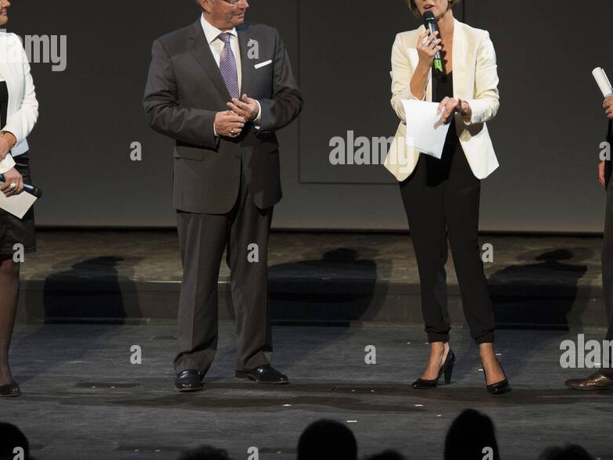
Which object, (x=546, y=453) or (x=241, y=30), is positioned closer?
(x=546, y=453)

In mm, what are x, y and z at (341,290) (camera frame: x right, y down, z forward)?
(171, 297, 13701)

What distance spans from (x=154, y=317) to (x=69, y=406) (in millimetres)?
3769

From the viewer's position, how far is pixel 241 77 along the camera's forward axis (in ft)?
35.2

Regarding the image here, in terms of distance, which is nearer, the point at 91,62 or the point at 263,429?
the point at 263,429

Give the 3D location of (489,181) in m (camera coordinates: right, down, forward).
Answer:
(1.09, -0.29, 16.65)

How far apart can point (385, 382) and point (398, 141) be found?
106 centimetres

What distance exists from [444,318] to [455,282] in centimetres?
333

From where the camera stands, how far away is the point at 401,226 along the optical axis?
16.8 metres

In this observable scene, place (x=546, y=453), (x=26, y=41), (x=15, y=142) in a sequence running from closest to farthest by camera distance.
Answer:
(x=546, y=453) < (x=15, y=142) < (x=26, y=41)

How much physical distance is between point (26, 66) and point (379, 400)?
1866 millimetres

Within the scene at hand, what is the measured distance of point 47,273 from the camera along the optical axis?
46.5 feet

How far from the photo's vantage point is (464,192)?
10.3 meters

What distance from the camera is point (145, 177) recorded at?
17.0m

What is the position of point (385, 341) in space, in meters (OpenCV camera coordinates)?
(0.36, 0.51, 12.73)

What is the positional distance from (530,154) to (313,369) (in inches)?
214

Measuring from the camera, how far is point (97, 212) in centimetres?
1707

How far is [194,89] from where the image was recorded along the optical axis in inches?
419

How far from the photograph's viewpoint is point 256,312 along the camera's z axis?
10857 mm

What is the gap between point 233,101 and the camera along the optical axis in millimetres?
10394

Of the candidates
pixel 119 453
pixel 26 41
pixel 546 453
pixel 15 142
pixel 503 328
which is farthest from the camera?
pixel 26 41

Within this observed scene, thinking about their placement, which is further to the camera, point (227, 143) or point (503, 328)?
point (503, 328)

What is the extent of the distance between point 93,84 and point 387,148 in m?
1.83
